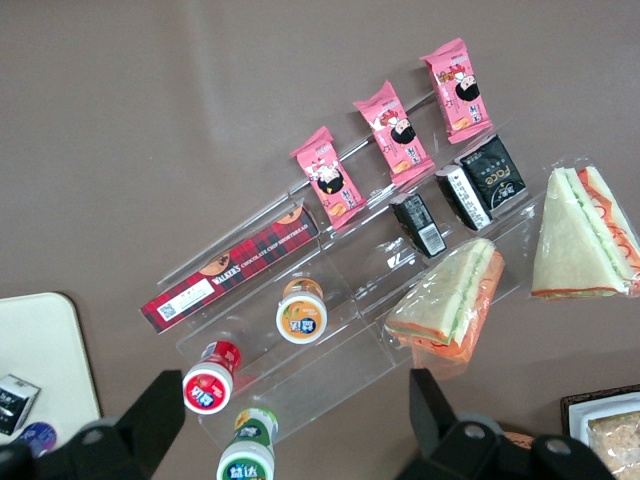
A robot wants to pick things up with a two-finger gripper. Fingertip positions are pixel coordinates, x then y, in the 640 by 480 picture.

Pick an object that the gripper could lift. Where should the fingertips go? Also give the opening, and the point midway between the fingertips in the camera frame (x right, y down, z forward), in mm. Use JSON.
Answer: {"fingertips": [[419, 101], [482, 92]], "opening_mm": 86, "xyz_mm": [169, -192, 513]}

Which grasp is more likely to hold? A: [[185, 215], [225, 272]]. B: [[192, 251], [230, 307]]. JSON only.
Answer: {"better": "B", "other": "finger_hits_object"}

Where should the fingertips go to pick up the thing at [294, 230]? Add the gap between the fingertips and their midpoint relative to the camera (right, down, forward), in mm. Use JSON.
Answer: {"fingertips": [[219, 244], [248, 286]], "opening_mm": 65, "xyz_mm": [-116, 33, 497]}

